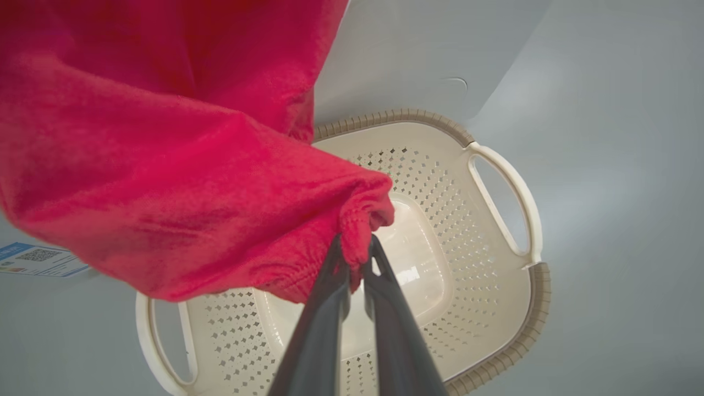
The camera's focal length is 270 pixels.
In this image, the depth of the surface at (x=505, y=236) is roughly 19.1 cm.
The surface at (x=278, y=55) appears at a camera distance of 13.5 cm.
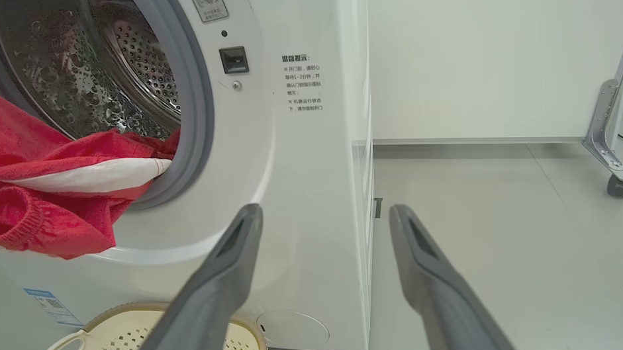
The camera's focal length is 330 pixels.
In this image, the depth of the surface at (x=24, y=38) is roughly 42.4 cm.
The surface at (x=533, y=120) appears at a camera distance of 79.2 cm.
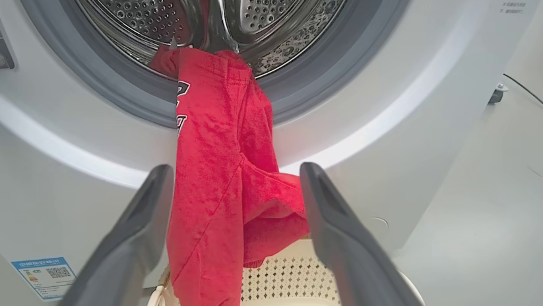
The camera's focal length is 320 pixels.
In this image, the depth of the surface at (x=497, y=16) is roughly 26.2 cm.
The surface at (x=394, y=114) appears at a camera distance of 31.6 cm.
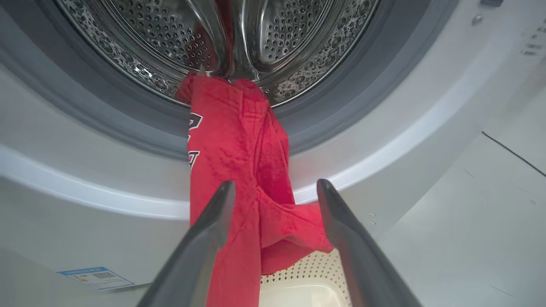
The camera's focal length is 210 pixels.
In this image, the depth of the surface at (x=238, y=274) is roughly 16.6 cm.
The surface at (x=318, y=146) appears at a camera distance of 21.1 cm.
